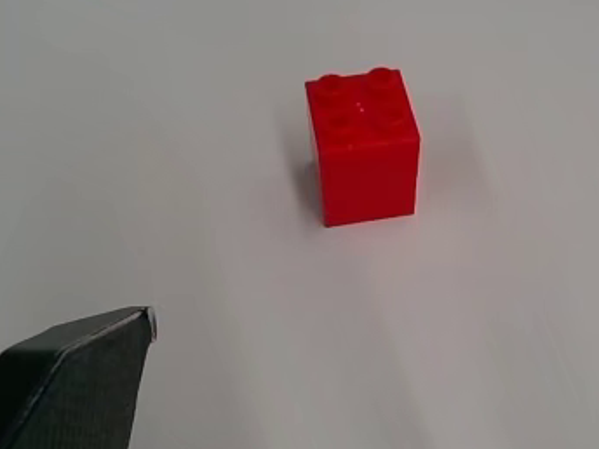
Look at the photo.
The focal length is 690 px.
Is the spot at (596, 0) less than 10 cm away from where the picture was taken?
no
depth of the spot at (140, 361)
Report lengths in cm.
10 cm
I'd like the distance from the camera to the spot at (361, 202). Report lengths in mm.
221 mm
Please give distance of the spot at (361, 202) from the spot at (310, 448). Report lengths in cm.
8 cm
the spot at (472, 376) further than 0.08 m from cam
yes
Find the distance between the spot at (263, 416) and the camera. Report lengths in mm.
186 mm
